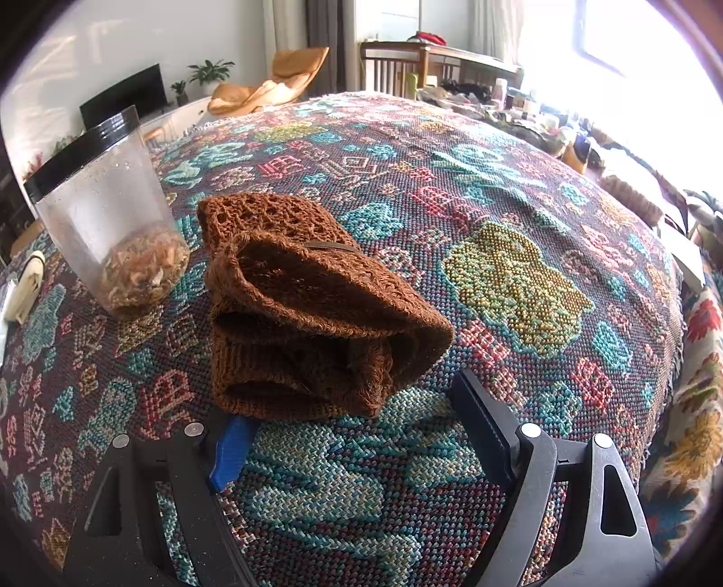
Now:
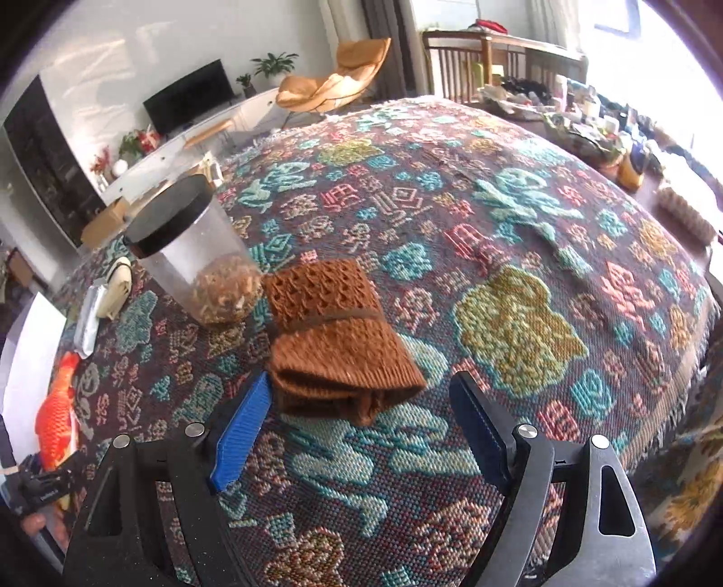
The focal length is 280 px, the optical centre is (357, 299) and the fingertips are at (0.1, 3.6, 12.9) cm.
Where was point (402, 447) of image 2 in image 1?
[421, 452]
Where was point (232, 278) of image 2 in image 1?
[150, 250]
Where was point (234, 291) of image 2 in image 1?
[151, 265]
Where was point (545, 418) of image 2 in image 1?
[579, 378]
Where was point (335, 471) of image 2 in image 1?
[325, 508]
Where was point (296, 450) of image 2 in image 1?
[254, 484]
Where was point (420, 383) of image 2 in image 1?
[448, 326]
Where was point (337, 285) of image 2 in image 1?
[308, 215]
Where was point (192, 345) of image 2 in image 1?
[98, 342]
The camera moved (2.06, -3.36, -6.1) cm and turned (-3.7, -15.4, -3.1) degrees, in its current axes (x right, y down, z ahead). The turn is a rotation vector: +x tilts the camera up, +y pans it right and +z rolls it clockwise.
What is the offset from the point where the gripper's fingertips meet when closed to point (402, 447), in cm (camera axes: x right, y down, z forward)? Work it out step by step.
In image 1: (421, 452)
Lens distortion: significant, but it mostly cancels in the depth
With the camera's turn undone = (421, 452) rotated by (3.7, 15.4, 3.1) degrees = (495, 448)
Parallax in x = 495 - 402 = 93 px
Pixels from centre = 495 - 357 = 138 px
Depth = (focal length * move right - pixels from centre * move ahead) / parallax = (280 * 2.06 - 138 * (-6.1)) / 93 = (576.8 - (-841.8)) / 93 = 1418.6 / 93 = 15.3 cm
Right of the camera ~ 2.8 cm
Down from the camera ~ 9.1 cm
From the fingertips = (right, down, depth) - fingertips = (2.8, 9.1, 15.3) - (0.1, 3.6, 12.9) = (2.7, 5.5, 2.4) cm
Is that point where the fingertips would close? no
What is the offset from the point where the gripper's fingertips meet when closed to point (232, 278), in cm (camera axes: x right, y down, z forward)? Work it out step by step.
In image 1: (150, 250)
Lens distortion: too large to triangulate
Depth ~ 21.1 cm
Right of the camera ~ -10.1 cm
Down from the camera ~ -1.7 cm
From the fingertips = (right, down, depth) - fingertips = (-10.1, -1.7, 21.1) - (0.1, 3.6, 12.9) = (-10.2, -5.3, 8.2) cm
Is that point where the fingertips would close? no
